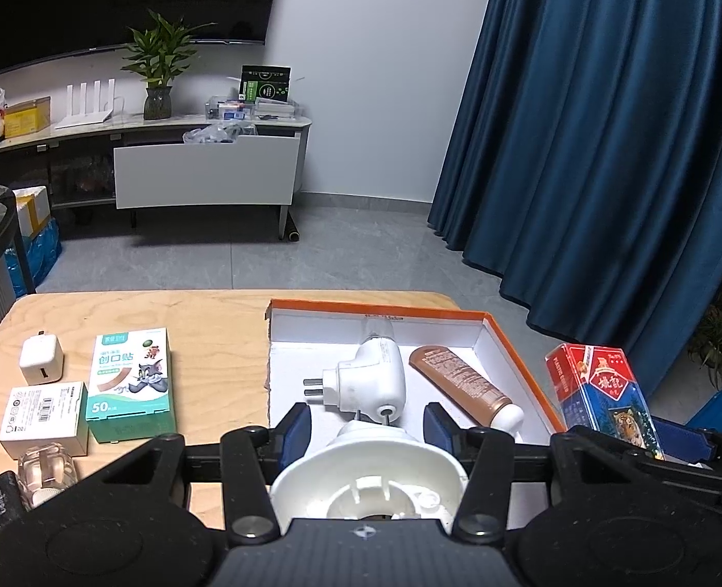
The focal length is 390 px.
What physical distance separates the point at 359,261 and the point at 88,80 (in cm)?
138.5

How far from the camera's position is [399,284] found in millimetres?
1328

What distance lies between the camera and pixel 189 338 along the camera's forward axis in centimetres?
35.3

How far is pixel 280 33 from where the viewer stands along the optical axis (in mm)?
1292

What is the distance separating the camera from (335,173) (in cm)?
174.0

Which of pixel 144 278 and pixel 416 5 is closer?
pixel 144 278

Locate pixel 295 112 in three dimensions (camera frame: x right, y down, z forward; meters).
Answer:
(-0.256, -0.707, 1.369)

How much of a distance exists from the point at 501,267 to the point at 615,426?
1.44 m

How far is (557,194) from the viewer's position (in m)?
1.16

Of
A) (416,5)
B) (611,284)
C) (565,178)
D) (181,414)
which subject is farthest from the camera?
(416,5)

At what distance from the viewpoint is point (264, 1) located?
1.15 m

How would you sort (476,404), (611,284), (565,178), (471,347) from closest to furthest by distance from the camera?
(476,404) → (471,347) → (611,284) → (565,178)

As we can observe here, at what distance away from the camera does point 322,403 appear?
31.3 centimetres

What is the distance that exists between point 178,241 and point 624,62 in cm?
164.5

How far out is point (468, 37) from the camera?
1.44 metres

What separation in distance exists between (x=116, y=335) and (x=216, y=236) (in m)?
1.17

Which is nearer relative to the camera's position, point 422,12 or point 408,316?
point 408,316

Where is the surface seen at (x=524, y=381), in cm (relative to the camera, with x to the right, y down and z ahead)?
(15.1, 7.9, 32.6)

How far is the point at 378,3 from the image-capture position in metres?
1.30

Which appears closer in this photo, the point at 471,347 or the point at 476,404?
the point at 476,404

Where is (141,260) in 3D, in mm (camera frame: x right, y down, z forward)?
(-747, -127, 1159)

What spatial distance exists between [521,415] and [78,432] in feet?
1.17

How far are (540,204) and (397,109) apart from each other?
0.80m
